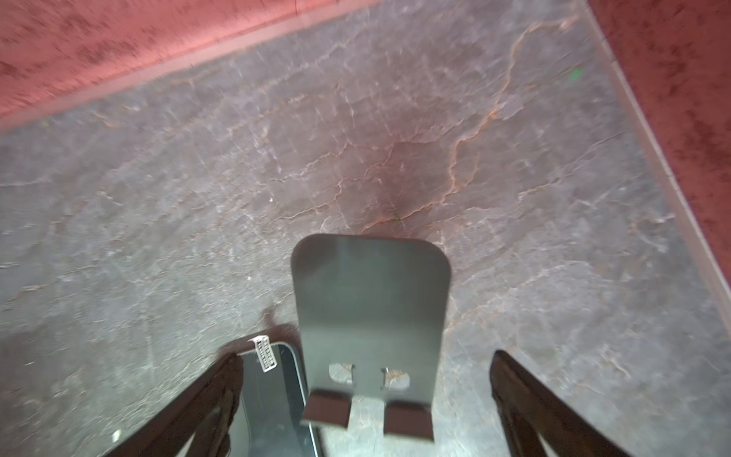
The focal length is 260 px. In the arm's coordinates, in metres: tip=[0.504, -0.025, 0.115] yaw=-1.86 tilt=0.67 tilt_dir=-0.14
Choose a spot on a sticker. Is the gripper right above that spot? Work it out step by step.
Sticker: pixel (265, 353)
Where the gripper would land: (365, 346)
Gap right in the picture ≈ -0.080 m
Gap up in the picture ≈ -0.020 m
Picture right, in the arm's axes = (cos(yaw), sin(yaw)) = (cos(-1.86), sin(-1.86)) = (-0.285, -0.958)
Picture up, in the arm's axes = (-sin(yaw), cos(yaw)) = (0.958, -0.285)
Move = gap right · picture right + gap up · picture up = -0.080 · (-0.285, -0.958) + (-0.020) · (0.958, -0.285) = (0.004, 0.082) m
Goal = tip + move = (0.504, -0.025) + (0.004, 0.082) = (0.508, 0.057) m
Length of the move = √(0.004² + 0.082²) = 0.082 m
Lined up (within 0.02 m)? 0.082 ≥ 0.02, so no
